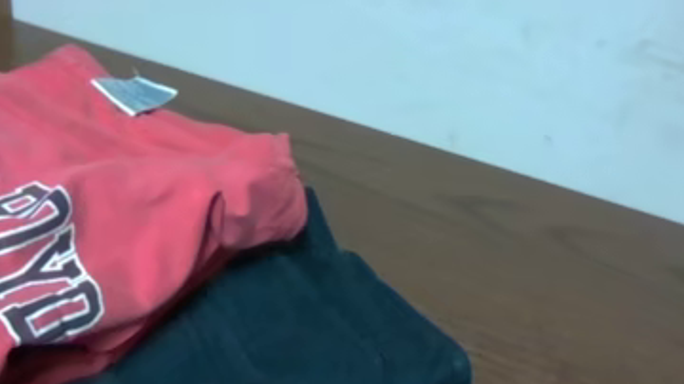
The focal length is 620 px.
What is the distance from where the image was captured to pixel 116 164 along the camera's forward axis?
10.69 inches

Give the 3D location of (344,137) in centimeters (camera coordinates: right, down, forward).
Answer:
(0.4, -5.2, 61.4)

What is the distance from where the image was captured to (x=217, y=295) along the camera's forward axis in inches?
11.90

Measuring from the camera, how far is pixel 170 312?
11.22 inches

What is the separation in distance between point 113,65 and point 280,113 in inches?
7.76

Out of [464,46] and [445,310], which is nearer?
[445,310]

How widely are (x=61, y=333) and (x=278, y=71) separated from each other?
493 millimetres

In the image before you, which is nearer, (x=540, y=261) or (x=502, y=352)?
(x=502, y=352)

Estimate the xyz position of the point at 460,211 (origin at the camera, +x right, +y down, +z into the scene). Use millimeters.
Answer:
(102, 17, 524)

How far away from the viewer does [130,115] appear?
0.35m

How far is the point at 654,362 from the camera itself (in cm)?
39.0

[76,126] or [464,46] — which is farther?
[464,46]

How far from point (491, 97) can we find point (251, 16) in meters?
0.26

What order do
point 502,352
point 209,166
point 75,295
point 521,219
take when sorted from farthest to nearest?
point 521,219, point 502,352, point 209,166, point 75,295

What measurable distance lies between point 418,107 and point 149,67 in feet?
0.98

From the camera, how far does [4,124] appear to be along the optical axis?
303 millimetres

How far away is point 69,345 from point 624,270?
41.8cm

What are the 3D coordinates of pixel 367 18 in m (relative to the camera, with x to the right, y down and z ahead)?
(0.027, -0.170, 0.620)

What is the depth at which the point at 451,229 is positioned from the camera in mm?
494

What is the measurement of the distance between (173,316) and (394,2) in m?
0.42

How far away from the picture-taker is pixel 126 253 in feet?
0.81

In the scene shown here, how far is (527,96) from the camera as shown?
23.40 inches

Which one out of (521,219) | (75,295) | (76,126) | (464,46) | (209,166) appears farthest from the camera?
(464,46)
